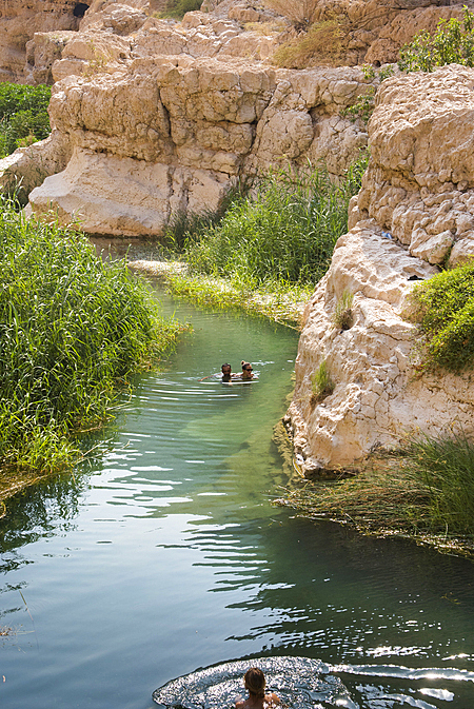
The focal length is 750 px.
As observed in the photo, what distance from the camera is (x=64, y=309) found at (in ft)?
21.2

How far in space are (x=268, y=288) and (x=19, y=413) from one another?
5333mm

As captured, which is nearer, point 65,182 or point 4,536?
point 4,536

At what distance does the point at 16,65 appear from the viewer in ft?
97.2

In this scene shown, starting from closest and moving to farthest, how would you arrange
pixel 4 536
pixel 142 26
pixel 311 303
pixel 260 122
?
pixel 4 536 → pixel 311 303 → pixel 260 122 → pixel 142 26

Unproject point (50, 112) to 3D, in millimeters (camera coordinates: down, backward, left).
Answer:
(-4800, -14596, 3702)

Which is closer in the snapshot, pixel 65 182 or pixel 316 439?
pixel 316 439

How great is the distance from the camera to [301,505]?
465cm

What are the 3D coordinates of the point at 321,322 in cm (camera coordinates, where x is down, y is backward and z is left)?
(-25, -583, -65)

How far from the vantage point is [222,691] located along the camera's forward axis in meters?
3.06

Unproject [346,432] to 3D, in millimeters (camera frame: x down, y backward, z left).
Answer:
(486, -4801, -681)

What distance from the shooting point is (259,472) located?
205 inches

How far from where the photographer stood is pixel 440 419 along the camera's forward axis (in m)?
4.61

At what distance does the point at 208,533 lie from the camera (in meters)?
4.38

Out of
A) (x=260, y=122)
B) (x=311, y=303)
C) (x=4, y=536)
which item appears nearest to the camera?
(x=4, y=536)

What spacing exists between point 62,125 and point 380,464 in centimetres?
1204

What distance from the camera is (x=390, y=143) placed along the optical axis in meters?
6.06

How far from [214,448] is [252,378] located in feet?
5.23

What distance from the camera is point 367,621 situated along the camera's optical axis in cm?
351

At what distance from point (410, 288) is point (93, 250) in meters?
3.79

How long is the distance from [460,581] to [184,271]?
8.46m

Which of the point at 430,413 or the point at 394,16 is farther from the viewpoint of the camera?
the point at 394,16

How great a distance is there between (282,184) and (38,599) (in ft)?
31.3
